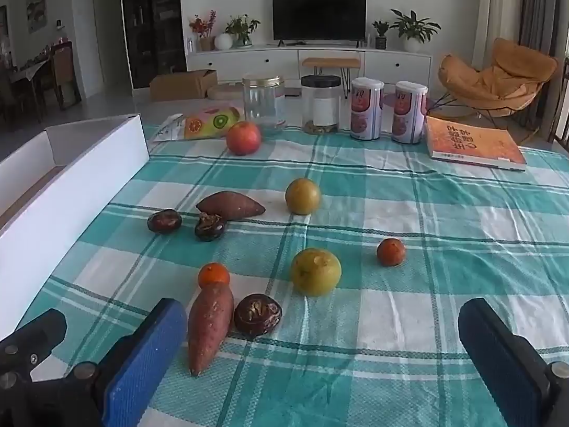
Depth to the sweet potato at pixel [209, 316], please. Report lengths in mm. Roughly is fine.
260
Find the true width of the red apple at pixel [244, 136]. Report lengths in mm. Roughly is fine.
66
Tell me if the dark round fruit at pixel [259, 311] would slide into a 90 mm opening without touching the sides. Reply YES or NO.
YES
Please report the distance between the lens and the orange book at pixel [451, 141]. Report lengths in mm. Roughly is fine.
596
